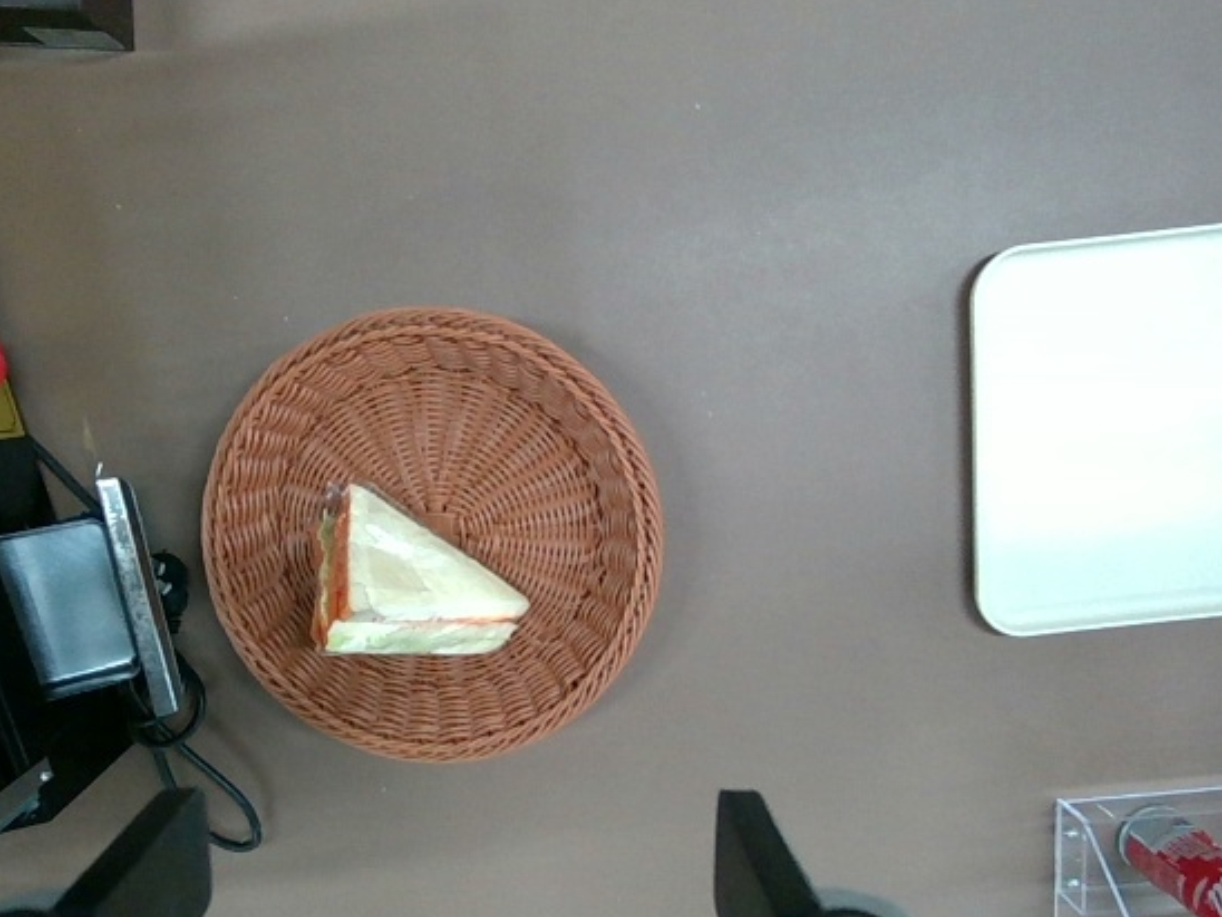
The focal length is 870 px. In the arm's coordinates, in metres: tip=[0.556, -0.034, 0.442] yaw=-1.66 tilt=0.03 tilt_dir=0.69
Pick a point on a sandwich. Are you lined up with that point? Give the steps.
Sandwich: at (409, 583)
Where the gripper would land: (525, 510)
Gap right in the image ~ -0.067 m
Gap up in the image ~ -0.033 m
Image right, in the arm's axes = (cos(yaw), sin(yaw)) = (cos(-1.66), sin(-1.66)) = (-0.089, -0.996)
Image up, in the arm's axes = (-sin(yaw), cos(yaw)) = (0.996, -0.089)
Move = gap right * image right + gap up * image up = -0.067 * (-0.089, -0.996) + (-0.033) * (0.996, -0.089) = (-0.027, 0.070) m
Goal = tip + move = (0.556, -0.034) + (-0.027, 0.070) = (0.529, 0.036) m
Distance to move = sqrt((-0.027)**2 + 0.070**2) = 0.075 m
Lined up (within 0.02 m)? 0.075 >= 0.02, so no
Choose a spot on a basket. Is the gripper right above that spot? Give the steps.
Basket: at (433, 534)
Where the gripper would land: (525, 510)
Gap right in the image ~ -0.059 m
Gap up in the image ~ -0.012 m
Image right, in the arm's axes = (cos(yaw), sin(yaw)) = (cos(-1.66), sin(-1.66)) = (-0.089, -0.996)
Image up, in the arm's axes = (-sin(yaw), cos(yaw)) = (0.996, -0.089)
Move = gap right * image right + gap up * image up = -0.059 * (-0.089, -0.996) + (-0.012) * (0.996, -0.089) = (-0.007, 0.060) m
Goal = tip + move = (0.556, -0.034) + (-0.007, 0.060) = (0.549, 0.026) m
Distance to move = sqrt((-0.007)**2 + 0.060**2) = 0.060 m
Lined up (within 0.02 m)? 0.060 >= 0.02, so no
